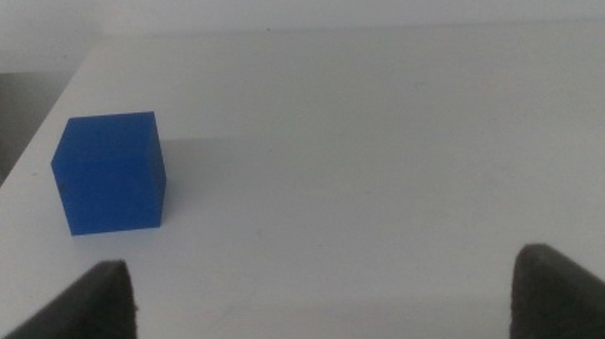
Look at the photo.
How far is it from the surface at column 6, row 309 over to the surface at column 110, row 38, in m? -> 0.357 metres
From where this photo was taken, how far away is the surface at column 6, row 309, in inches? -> 13.5 inches
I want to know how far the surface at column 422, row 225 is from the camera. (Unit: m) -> 0.377 metres
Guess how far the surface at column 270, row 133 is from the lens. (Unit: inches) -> 18.7 inches
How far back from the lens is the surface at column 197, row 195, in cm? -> 41.7 centimetres
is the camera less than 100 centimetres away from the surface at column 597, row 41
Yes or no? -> yes
